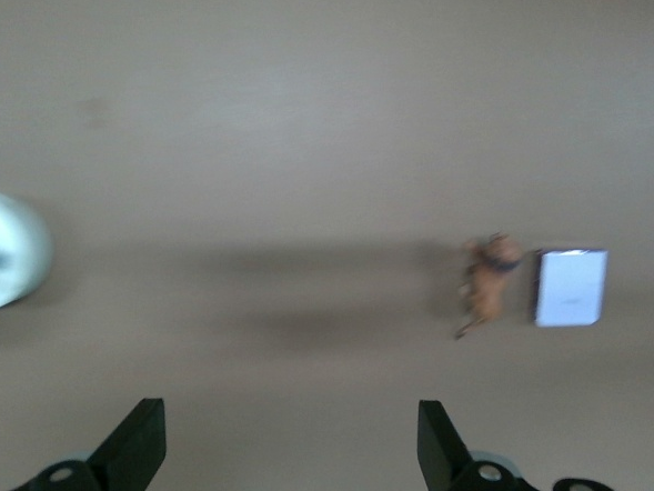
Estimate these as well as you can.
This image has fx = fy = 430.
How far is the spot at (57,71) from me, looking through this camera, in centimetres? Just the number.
41.1
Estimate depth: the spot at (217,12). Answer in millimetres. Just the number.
414
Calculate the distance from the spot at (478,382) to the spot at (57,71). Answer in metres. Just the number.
0.558
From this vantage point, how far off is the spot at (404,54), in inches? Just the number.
17.2
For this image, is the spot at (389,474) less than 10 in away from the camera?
no
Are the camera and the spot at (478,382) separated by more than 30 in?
no
